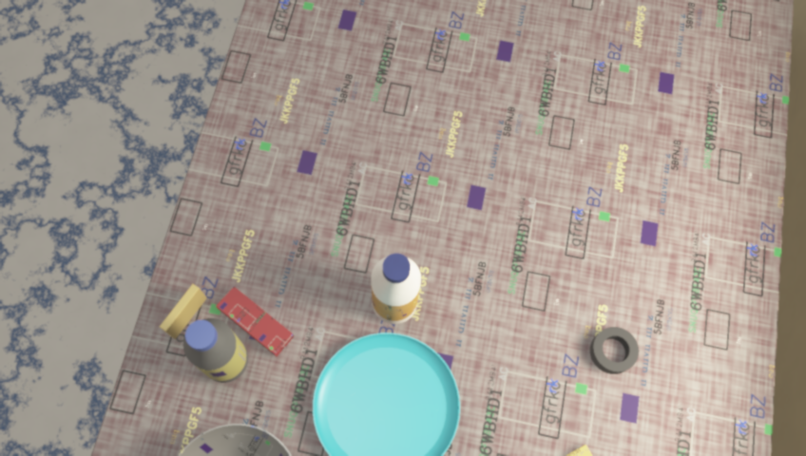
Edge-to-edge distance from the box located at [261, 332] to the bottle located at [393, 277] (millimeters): 100
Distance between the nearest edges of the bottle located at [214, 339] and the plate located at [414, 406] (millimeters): 88
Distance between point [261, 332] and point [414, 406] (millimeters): 201
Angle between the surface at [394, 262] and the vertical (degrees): 90
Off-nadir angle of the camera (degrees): 20
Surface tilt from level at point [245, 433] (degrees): 55
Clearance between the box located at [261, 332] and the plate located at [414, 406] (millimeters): 54
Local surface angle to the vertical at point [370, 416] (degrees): 90
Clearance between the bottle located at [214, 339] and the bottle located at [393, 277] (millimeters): 159
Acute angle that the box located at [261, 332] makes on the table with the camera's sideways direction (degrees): 38
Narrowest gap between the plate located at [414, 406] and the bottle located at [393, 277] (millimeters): 15
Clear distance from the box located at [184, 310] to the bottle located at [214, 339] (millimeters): 37
